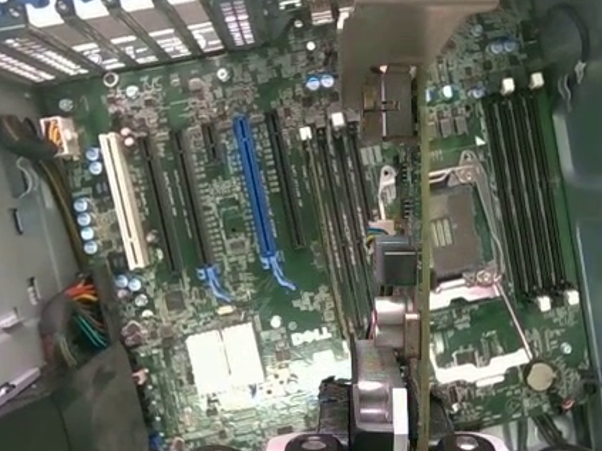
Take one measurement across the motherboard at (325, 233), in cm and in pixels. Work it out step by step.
True size ≈ 31.2 cm
Edges: (93, 271), (563, 196)
Apparent size = sqrt((563 - 93)^2 + (271 - 196)^2) = 476 px
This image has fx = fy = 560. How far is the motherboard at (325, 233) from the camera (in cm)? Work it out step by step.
Distance from the camera = focal length * true size / apparent size = 560 * 31.2 / 476 = 36.7 cm
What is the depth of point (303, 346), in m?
0.375
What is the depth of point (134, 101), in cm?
35.5
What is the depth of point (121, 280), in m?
0.357
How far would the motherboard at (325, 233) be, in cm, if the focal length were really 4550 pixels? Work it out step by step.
Distance from the camera = focal length * true size / apparent size = 4550 * 31.2 / 476 = 298.2 cm
